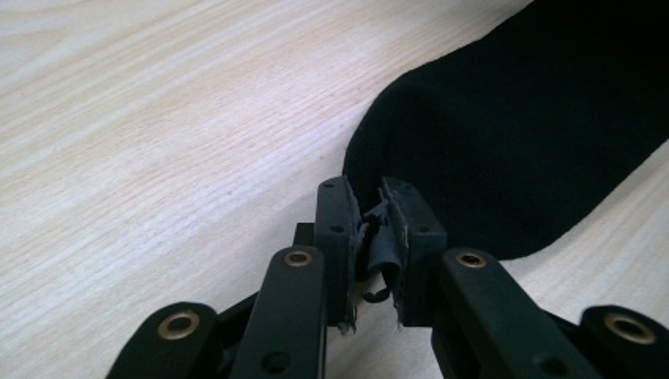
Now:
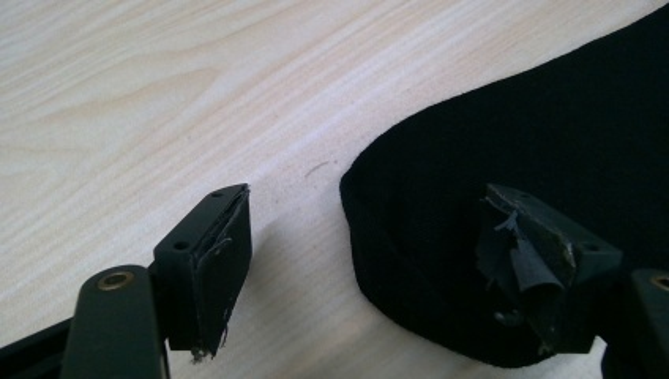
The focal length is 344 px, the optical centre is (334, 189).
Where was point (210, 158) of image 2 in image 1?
[43, 113]
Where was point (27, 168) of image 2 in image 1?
out of view
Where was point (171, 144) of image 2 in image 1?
[0, 98]
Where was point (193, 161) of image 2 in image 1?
[23, 115]
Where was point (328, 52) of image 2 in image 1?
[180, 24]
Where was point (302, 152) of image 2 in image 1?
[140, 109]
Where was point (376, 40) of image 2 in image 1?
[227, 16]
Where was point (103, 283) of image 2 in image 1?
on the gripper
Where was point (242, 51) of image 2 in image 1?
[93, 18]
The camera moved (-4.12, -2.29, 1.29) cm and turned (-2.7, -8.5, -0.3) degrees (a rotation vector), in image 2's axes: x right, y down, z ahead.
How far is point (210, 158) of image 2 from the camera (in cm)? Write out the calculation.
Match in image 1: (43, 113)
Lens distortion: small
Without the rotation = (43, 113) rotated by (2.7, 8.5, 0.3) degrees = (119, 103)
Parallax in x = 119 - 210 = -91 px
Pixels from centre = 119 - 334 = -215 px
Depth = (focal length * move right - pixels from centre * move ahead) / parallax = (344 * (-4.12) - (-215) * 1.29) / (-91) = (-1417.28 - (-277.35)) / (-91) = -1139.93 / (-91) = 12.5 cm
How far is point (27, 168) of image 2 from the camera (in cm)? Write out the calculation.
Match in image 1: out of view, so can't triangulate
Depth ~ 12.4 cm
